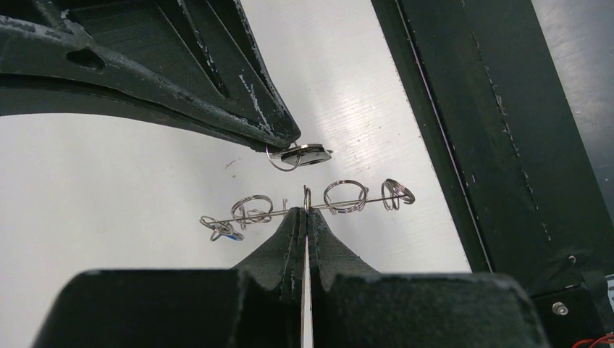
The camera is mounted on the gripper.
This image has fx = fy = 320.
Between the spot at [491, 164] and the spot at [163, 150], the one more in the foreground is the spot at [491, 164].
Taking the spot at [146, 98] as the reference, the spot at [368, 116] is farther away by 26.7 cm.
The spot at [213, 216] is at a depth of 41.1 cm.
Checking the spot at [255, 300] against the spot at [559, 206], the farther from the camera turns out to be the spot at [559, 206].
